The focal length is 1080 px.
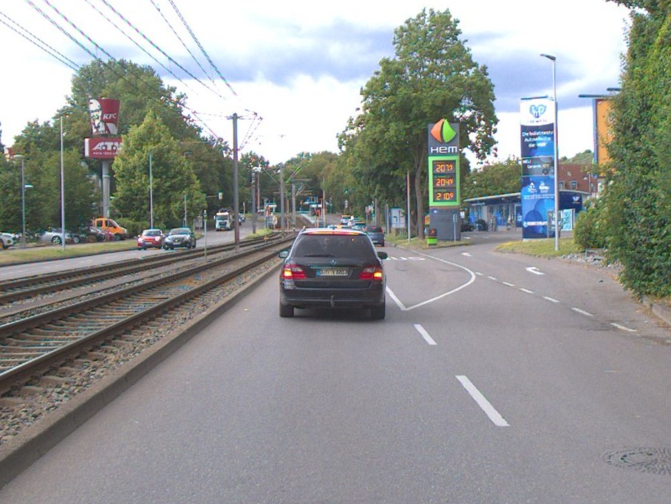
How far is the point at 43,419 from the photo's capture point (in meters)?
7.99

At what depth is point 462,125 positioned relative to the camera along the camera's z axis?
75.3 metres

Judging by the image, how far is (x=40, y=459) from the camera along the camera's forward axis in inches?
279

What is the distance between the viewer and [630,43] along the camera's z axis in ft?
72.7

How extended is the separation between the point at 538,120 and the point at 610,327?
42.8m

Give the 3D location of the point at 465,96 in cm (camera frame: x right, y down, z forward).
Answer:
(953, -1080, 7889)

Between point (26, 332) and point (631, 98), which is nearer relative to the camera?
point (26, 332)

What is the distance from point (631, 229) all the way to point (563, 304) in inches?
79.0

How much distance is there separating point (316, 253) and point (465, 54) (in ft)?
198

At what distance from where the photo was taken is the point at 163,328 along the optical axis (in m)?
15.2

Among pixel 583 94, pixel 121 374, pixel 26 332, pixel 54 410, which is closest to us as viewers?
pixel 54 410

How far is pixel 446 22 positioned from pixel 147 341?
62.4 metres

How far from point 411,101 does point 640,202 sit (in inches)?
2172

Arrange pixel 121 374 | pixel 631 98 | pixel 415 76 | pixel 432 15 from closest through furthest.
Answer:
pixel 121 374
pixel 631 98
pixel 432 15
pixel 415 76

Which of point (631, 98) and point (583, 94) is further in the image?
point (583, 94)

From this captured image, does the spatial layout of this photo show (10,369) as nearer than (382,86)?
Yes

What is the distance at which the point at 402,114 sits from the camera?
7392cm

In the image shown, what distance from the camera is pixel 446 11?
239 feet

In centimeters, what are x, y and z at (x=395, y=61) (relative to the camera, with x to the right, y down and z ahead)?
(406, -1241, 7358)

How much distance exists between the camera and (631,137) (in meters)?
21.3

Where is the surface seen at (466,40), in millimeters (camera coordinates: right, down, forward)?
(9092, -14019, 74808)

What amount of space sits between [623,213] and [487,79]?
5270 centimetres

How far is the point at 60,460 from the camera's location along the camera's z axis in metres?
7.14
